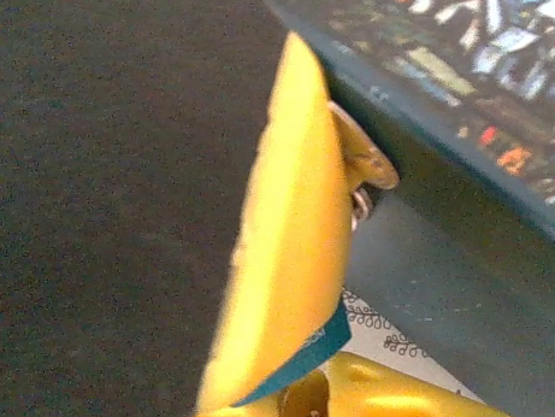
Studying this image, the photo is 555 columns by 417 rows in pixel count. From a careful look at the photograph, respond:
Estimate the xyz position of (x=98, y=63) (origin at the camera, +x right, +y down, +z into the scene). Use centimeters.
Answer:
(-1.3, -1.0, 3.3)

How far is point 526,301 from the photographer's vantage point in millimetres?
63

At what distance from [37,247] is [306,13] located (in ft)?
0.160

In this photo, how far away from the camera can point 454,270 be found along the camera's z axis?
72 mm

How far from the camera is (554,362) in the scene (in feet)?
0.238

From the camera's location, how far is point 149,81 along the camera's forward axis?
3.6cm

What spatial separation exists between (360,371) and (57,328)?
6.2cm

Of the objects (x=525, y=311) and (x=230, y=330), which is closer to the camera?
(x=230, y=330)

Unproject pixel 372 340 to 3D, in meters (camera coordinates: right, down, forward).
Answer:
(0.025, 0.034, 0.121)

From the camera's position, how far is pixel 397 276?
0.093m

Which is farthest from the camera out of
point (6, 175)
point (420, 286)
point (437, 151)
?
point (420, 286)

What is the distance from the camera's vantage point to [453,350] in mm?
103

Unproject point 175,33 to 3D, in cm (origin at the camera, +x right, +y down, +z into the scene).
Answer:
(-0.8, -1.4, 3.7)

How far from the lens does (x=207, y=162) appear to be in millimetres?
39

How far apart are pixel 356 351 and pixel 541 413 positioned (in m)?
0.043

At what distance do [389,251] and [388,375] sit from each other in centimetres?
2.1

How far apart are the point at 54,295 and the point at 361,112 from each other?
4.1 cm

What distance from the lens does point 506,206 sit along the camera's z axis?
0.174 feet

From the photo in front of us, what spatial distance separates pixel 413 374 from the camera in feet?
0.390

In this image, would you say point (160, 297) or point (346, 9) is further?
point (346, 9)

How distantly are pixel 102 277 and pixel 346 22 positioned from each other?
48 mm

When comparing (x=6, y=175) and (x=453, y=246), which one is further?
(x=453, y=246)

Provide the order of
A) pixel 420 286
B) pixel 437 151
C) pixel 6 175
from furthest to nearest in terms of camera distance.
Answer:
pixel 420 286 > pixel 437 151 > pixel 6 175
